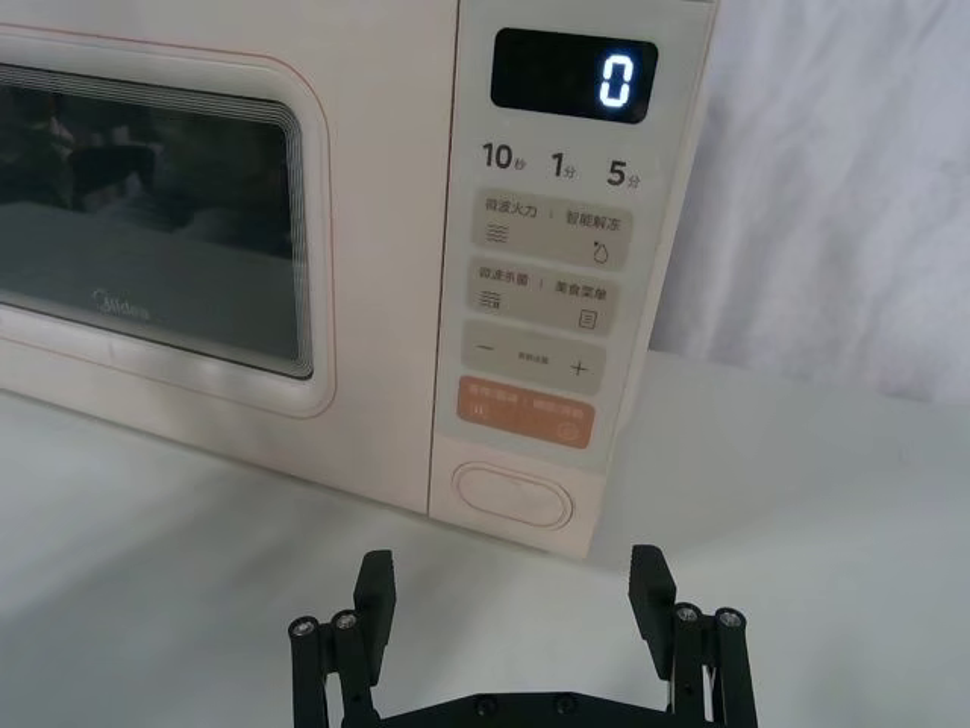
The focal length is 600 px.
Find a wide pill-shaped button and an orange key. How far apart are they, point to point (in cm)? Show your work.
Wide pill-shaped button: at (516, 495), depth ≈ 27.3 cm
Orange key: at (525, 413), depth ≈ 25.2 cm
Gap in the image plane ≈ 3.9 cm
Depth gap = 27.3 - 25.2 = 2.1 cm
Distance = sqrt(gap in the image plane^2 + depth gap^2) = sqrt(3.9^2 + 2.1^2) = 4.4 cm
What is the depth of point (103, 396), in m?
0.335
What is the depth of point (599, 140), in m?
0.197
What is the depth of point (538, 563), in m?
0.299
